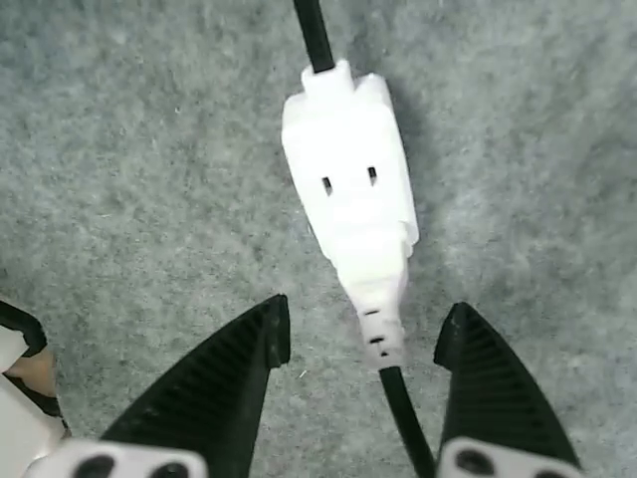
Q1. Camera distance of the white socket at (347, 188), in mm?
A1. 120 millimeters

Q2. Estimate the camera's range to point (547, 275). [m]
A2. 0.152 meters

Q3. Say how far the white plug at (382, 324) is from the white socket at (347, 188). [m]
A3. 0.038 meters

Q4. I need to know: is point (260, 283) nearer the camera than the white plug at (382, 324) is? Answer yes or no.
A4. no

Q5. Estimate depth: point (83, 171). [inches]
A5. 6.0 inches

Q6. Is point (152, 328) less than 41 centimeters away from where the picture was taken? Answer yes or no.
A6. yes

